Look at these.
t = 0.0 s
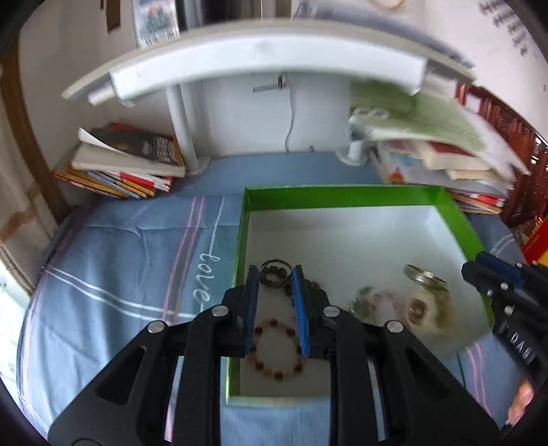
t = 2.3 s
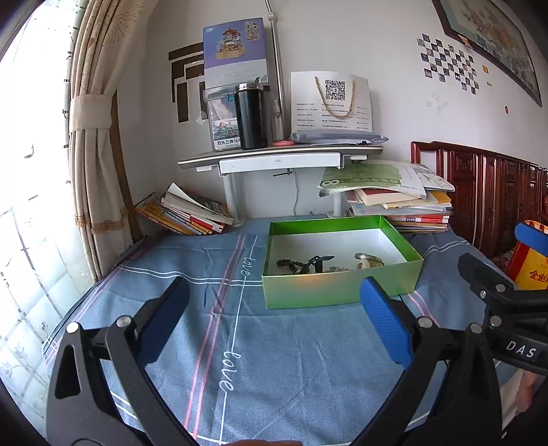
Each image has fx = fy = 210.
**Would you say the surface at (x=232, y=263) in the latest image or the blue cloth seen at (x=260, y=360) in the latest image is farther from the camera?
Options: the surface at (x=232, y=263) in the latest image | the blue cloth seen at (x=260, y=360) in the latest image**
the surface at (x=232, y=263) in the latest image

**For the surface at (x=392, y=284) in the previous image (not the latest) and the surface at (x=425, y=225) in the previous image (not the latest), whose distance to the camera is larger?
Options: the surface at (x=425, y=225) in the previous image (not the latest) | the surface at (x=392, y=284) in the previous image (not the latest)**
the surface at (x=425, y=225) in the previous image (not the latest)

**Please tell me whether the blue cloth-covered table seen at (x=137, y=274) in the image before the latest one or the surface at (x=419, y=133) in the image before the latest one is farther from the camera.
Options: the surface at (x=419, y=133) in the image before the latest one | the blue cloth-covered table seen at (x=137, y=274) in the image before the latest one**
the blue cloth-covered table seen at (x=137, y=274) in the image before the latest one

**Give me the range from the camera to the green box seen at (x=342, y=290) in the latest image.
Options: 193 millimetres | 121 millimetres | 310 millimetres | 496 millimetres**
310 millimetres

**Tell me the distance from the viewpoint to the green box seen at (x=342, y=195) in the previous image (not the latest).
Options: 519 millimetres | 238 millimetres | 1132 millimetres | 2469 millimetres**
238 millimetres

